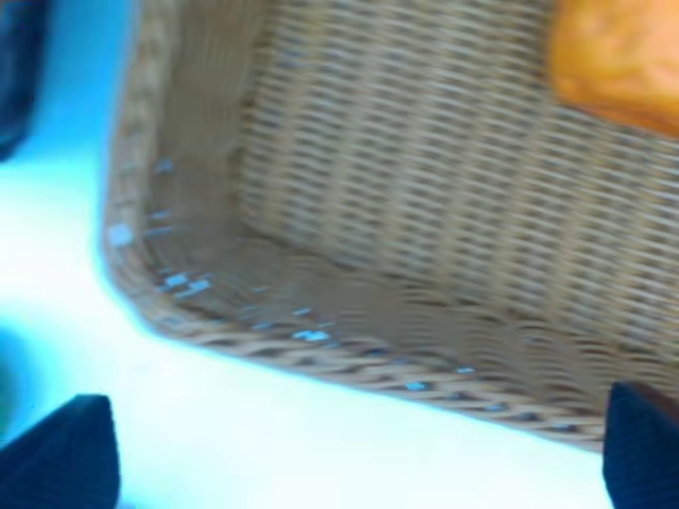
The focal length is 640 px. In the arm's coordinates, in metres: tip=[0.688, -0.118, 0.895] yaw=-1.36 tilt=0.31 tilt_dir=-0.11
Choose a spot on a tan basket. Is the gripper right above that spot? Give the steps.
Tan basket: at (359, 198)
Where the gripper would land: (320, 315)
Gap right in the picture ≈ 0.020 m
Gap up in the picture ≈ 0.041 m
Picture right, in the arm's axes = (cos(yaw), sin(yaw)) = (cos(-1.36), sin(-1.36)) = (0.209, -0.978)
Picture up, in the arm's axes = (-sin(yaw), cos(yaw)) = (0.978, 0.209)
Move = gap right × picture right + gap up × picture up = 0.020 × (0.209, -0.978) + 0.041 × (0.978, 0.209) = (0.044, -0.011) m
Goal = tip + move = (0.688, -0.118) + (0.044, -0.011) = (0.732, -0.129) m
Length of the move = √(0.044² + (-0.011)²) = 0.045 m
Lined up (within 0.02 m)? 0.045 ≥ 0.02, so no
